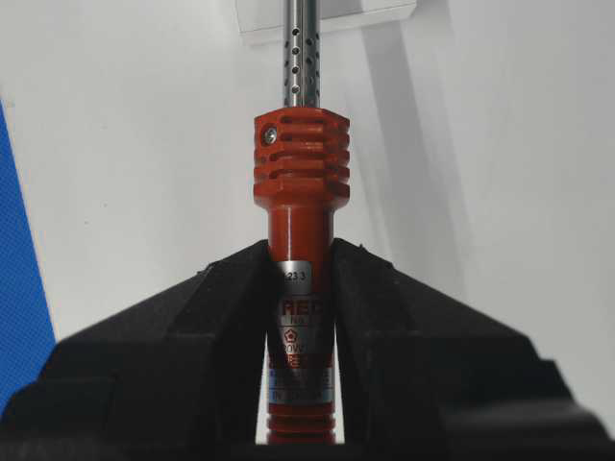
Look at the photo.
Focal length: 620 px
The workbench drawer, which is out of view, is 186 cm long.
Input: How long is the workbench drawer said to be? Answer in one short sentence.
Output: The workbench drawer is 186 cm long.
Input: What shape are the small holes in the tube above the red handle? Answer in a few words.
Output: Small and round
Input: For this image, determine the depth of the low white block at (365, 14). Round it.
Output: The estimated depth of the low white block at (365, 14) from the camera is 19 cm.
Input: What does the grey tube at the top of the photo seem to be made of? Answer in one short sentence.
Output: It seems to be made of metal.
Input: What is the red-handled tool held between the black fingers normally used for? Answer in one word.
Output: Soldering
